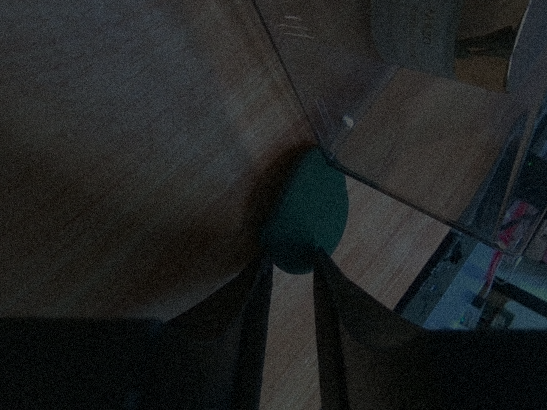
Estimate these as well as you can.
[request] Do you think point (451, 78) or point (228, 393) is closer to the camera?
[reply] point (228, 393)
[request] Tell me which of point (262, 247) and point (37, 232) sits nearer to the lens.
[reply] point (37, 232)
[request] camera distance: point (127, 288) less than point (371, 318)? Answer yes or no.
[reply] no
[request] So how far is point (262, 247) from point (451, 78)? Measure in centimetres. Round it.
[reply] 9
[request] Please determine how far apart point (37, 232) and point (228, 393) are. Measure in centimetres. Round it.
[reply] 5
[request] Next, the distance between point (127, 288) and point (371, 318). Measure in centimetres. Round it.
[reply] 7
